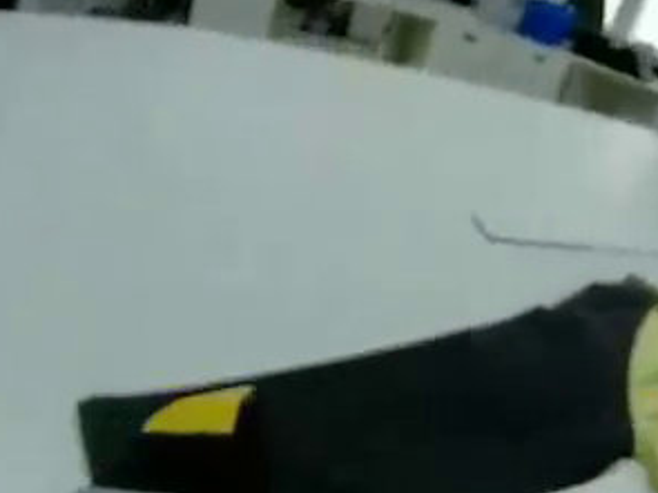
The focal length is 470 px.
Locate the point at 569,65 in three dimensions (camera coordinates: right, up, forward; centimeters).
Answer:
(124.3, 97.2, 215.0)

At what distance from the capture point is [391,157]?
21.21 inches

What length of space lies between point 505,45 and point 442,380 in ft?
7.22

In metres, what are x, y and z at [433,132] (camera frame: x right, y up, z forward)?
(0.143, 0.159, 0.637)

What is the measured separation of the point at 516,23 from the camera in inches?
91.64

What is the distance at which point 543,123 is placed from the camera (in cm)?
80.0

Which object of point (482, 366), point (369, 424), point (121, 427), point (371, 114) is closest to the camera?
point (121, 427)

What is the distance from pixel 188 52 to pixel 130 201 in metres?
0.46

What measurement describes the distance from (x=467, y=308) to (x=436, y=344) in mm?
50

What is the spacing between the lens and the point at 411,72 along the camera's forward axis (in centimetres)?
90.2

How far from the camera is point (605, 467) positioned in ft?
0.74

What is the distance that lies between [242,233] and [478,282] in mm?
192

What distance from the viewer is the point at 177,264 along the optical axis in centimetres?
32.5

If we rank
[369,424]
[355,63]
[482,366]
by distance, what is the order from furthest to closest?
[355,63]
[482,366]
[369,424]

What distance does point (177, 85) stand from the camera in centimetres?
59.8

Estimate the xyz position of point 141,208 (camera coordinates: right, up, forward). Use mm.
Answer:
(-157, 26, 368)

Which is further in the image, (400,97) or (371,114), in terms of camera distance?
(400,97)

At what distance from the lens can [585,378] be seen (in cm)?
28.5

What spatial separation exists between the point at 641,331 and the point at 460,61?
203.6 centimetres

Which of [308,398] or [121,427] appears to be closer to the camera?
[121,427]

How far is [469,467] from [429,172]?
36.4 cm

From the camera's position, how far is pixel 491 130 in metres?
0.70

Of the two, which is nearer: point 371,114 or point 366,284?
point 366,284
